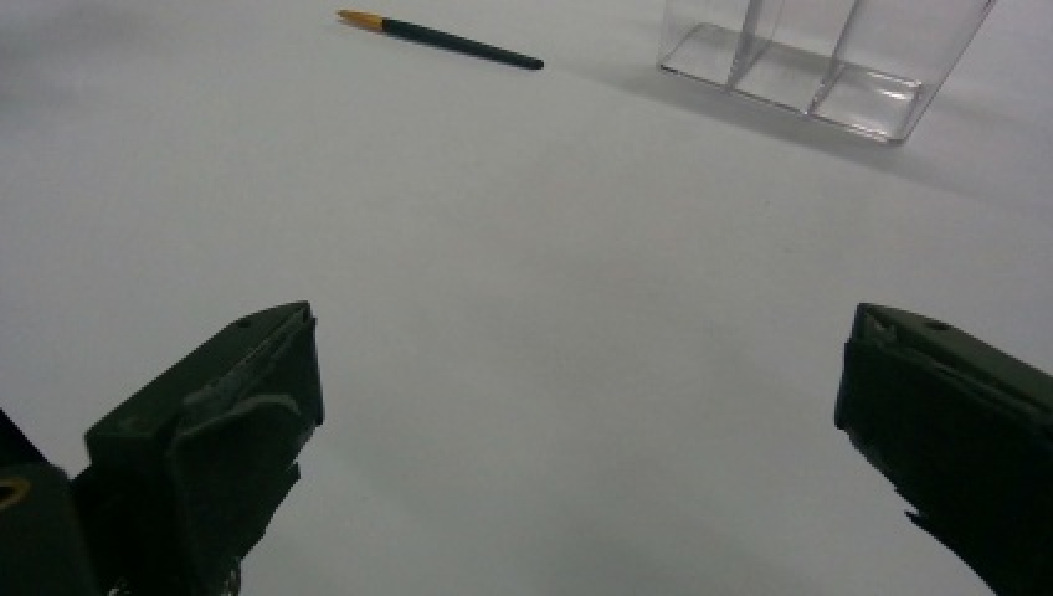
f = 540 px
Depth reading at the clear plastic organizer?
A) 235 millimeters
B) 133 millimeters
A)

